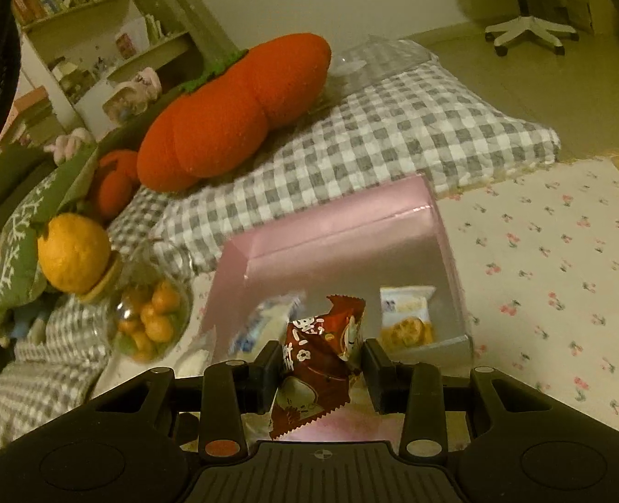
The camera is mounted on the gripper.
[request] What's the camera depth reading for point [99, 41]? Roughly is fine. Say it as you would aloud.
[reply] One thousand four hundred thirty-eight millimetres.
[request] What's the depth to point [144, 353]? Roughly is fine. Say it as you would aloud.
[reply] Three hundred ninety-three millimetres.
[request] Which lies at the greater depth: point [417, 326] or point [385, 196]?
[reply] Point [385, 196].
